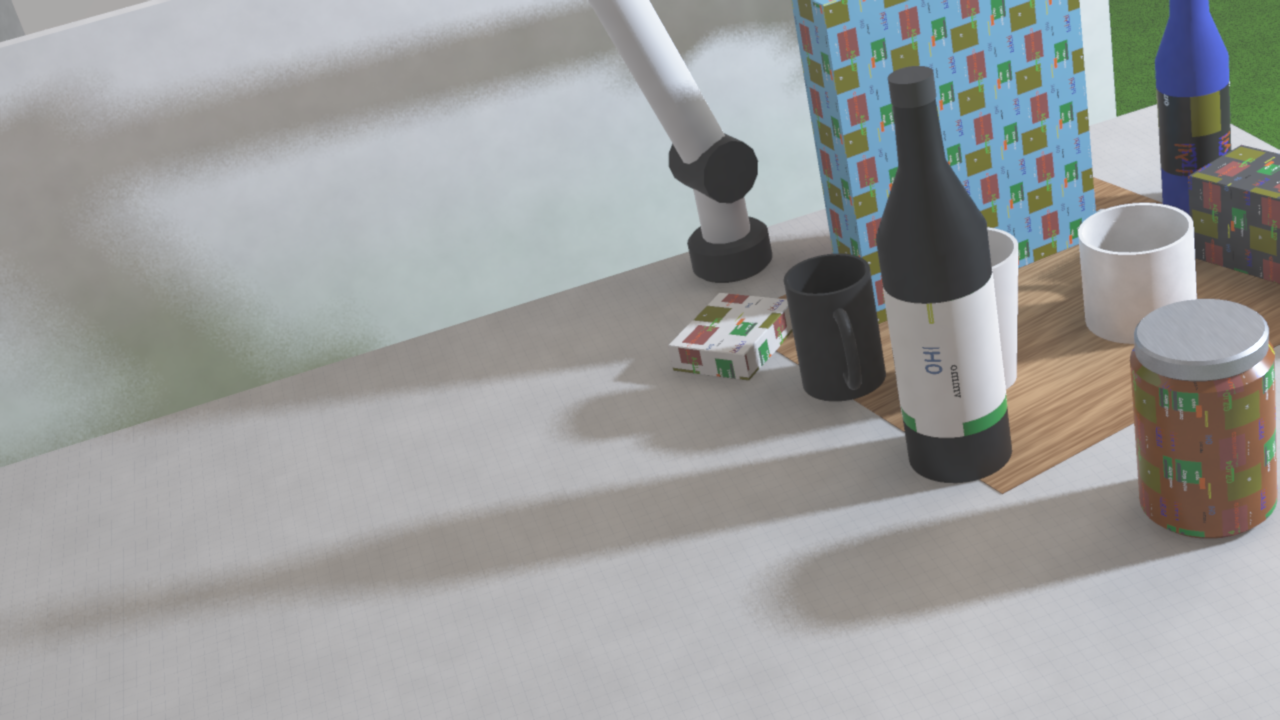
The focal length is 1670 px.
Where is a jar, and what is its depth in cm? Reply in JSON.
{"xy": [1205, 418], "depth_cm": 104.6}
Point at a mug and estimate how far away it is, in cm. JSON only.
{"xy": [1136, 274], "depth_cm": 128.7}
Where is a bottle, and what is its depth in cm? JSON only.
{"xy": [940, 300], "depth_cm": 113.3}
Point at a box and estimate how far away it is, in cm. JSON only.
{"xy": [732, 336], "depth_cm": 140.7}
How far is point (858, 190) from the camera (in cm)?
136.4
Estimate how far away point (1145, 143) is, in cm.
162.4
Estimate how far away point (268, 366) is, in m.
1.73
